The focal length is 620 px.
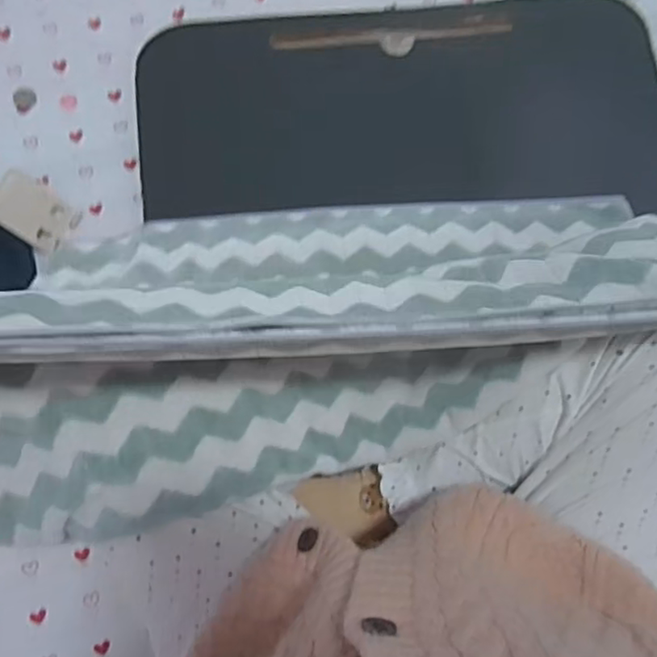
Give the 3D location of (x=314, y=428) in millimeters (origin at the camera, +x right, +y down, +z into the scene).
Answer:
(-9, 92, 545)

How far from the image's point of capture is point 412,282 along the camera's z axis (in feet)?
1.65

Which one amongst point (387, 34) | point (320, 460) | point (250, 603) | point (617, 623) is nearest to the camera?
point (617, 623)

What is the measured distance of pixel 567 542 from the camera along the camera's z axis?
1.524 ft

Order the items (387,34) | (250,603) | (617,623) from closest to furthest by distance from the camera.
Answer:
1. (617,623)
2. (250,603)
3. (387,34)

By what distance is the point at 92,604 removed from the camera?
1.961 ft

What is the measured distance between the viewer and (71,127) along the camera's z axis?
768 millimetres

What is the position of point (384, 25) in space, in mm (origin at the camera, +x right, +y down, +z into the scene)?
(74, -353, 775)

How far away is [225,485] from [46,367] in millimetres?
163

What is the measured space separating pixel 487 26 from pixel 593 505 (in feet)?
1.87

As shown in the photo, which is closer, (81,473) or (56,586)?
(81,473)

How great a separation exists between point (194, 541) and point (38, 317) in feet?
0.68

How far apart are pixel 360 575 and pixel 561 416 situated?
23.1cm

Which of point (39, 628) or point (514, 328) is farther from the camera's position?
point (39, 628)

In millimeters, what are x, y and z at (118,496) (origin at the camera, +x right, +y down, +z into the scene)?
(-154, 130, 472)

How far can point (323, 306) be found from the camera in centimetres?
48.7

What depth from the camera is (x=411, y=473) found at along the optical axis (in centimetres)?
56.6

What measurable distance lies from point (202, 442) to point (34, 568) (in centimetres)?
25.0

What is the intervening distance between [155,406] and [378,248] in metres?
0.28

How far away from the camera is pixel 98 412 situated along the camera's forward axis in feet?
1.61

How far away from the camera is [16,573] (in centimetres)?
60.3

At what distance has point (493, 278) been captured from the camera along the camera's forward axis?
0.51 m

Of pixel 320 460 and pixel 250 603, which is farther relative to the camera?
pixel 320 460
